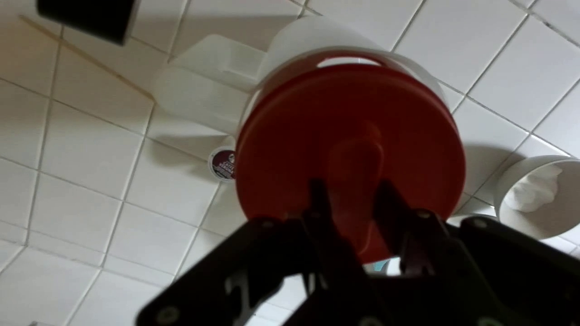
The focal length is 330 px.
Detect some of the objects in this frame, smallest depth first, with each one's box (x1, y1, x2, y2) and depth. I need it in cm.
white plastic pitcher: [153, 17, 445, 139]; 38.8 cm
white bowl: [494, 155, 580, 240]; 45.2 cm
white cloth: [504, 165, 562, 212]; 45.4 cm

